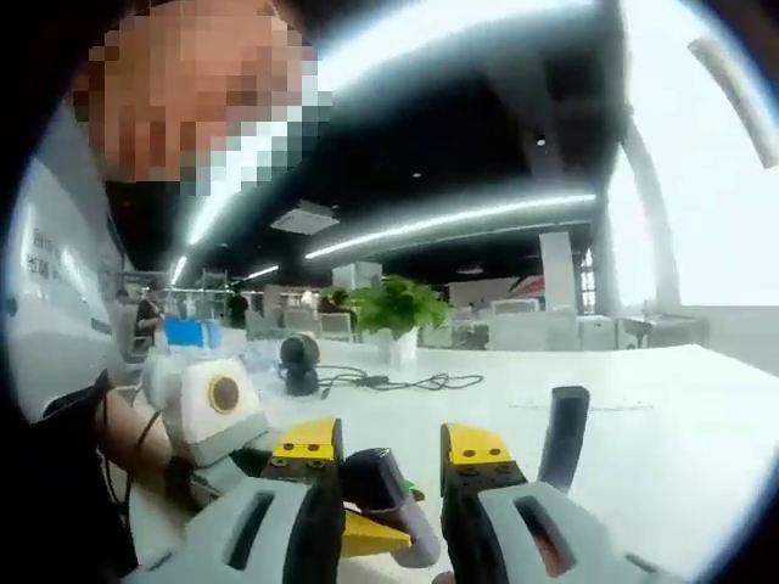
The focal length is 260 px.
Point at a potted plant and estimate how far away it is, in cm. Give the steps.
Location: (393, 309)
Edge pixels: (374, 332), (422, 284)
Size in pixels = √((422 − 374)² + (332 − 284)²) = 68 px
Real size ≈ 23.9 cm
Depth = focal length × real size ÷ size in pixels = 260 × 23.9 ÷ 68 = 91.4 cm
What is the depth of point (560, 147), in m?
2.127
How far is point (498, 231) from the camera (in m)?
4.491
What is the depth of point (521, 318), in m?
1.289
